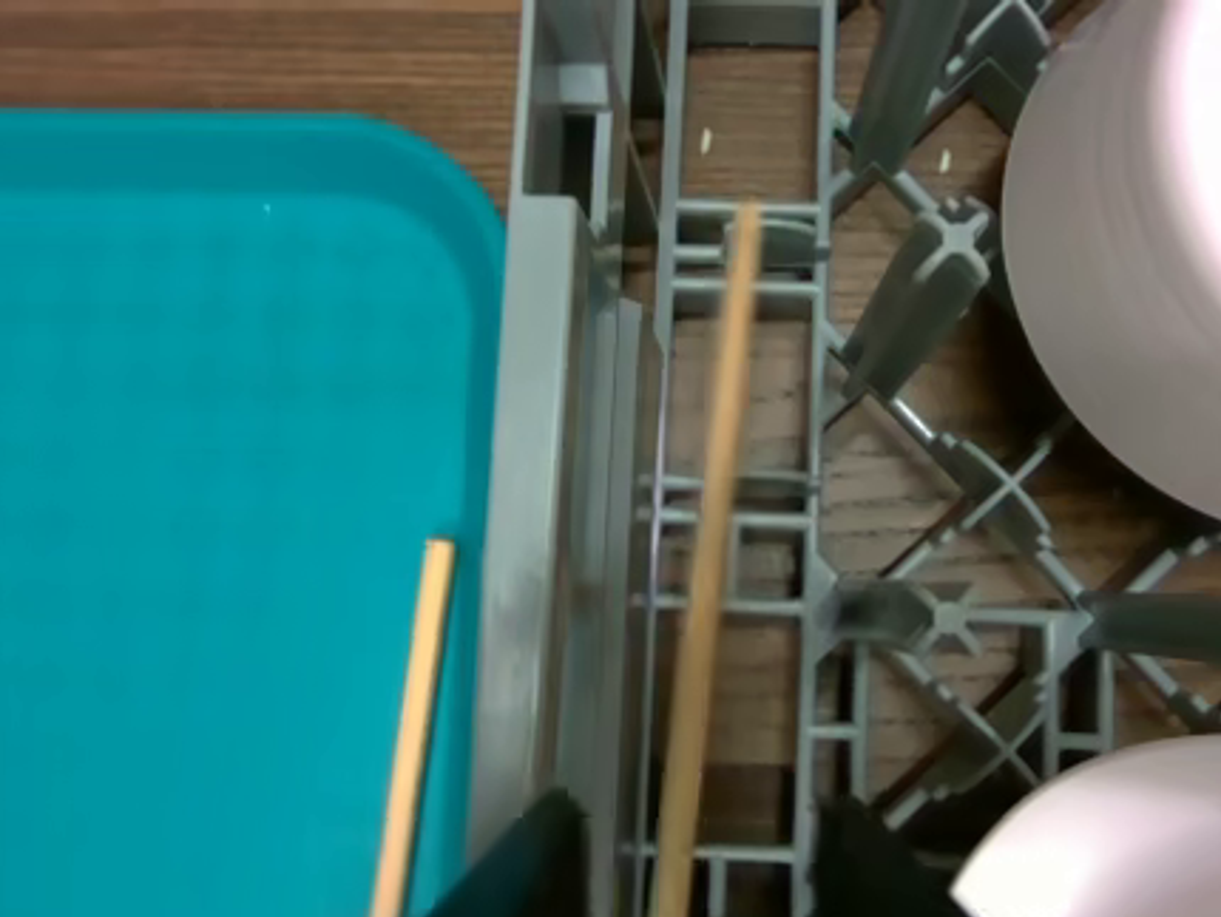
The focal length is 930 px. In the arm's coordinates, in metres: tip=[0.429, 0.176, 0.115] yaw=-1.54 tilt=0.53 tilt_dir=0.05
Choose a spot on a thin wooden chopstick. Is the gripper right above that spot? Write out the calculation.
Thin wooden chopstick: pixel (688, 719)
Going straight down, the gripper lands at: (703, 721)
Error right in the picture ≈ -0.003 m
Error up in the picture ≈ 0.000 m
Picture right, in the arm's axes = (cos(yaw), sin(yaw)) = (cos(-1.54), sin(-1.54)) = (0.031, -1.000)
Picture up, in the arm's axes = (-sin(yaw), cos(yaw)) = (1.000, 0.031)
Move = error right · picture right + error up · picture up = -0.003 · (0.031, -1.000) + 0.000 · (1.000, 0.031) = (0.000, 0.003) m
Goal = tip + move = (0.429, 0.176) + (0.000, 0.003) = (0.429, 0.179) m
Length of the move = √(0.000² + 0.003²) = 0.003 m
Lined up (within 0.02 m)? 0.003 < 0.02, so yes
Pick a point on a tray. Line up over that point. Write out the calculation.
Tray: pixel (146, 310)
Going straight down, the gripper lands at: (703, 721)
Error right in the picture ≈ -0.139 m
Error up in the picture ≈ 0.096 m
Picture right, in the arm's axes = (cos(yaw), sin(yaw)) = (cos(-1.54), sin(-1.54)) = (0.031, -1.000)
Picture up, in the arm's axes = (-sin(yaw), cos(yaw)) = (1.000, 0.031)
Move = error right · picture right + error up · picture up = -0.139 · (0.031, -1.000) + 0.096 · (1.000, 0.031) = (0.092, 0.142) m
Goal = tip + move = (0.429, 0.176) + (0.092, 0.142) = (0.521, 0.318) m
Length of the move = √(0.092² + 0.142²) = 0.169 m
Lined up before the move (within 0.02 m)? 0.169 ≥ 0.02, so no
